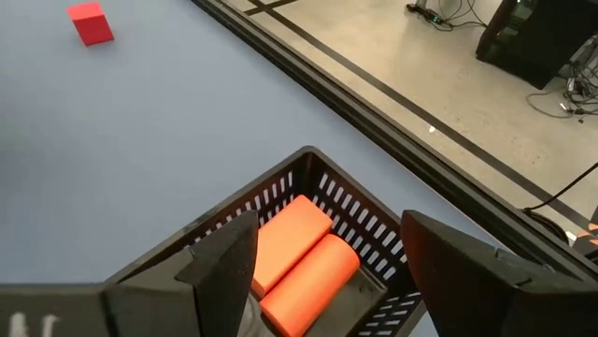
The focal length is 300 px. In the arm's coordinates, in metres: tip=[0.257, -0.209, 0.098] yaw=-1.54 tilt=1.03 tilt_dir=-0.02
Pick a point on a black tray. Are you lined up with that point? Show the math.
Black tray: at (308, 253)
Going straight down, the gripper lands at: (307, 289)
Gap right in the image ~ 0.001 m
Gap up in the image ~ 0.022 m
Image right, in the arm's axes = (cos(yaw), sin(yaw)) = (cos(-1.54), sin(-1.54)) = (0.031, -1.000)
Image up, in the arm's axes = (-sin(yaw), cos(yaw)) = (1.000, 0.031)
Move = gap right * image right + gap up * image up = 0.001 * (0.031, -1.000) + 0.022 * (1.000, 0.031) = (0.022, 0.000) m
Goal = tip + move = (0.257, -0.209) + (0.022, 0.000) = (0.279, -0.209) m
Length of the move = sqrt(0.022**2 + 0.000**2) = 0.022 m
Lined up (within 0.02 m)? 0.022 >= 0.02, so no
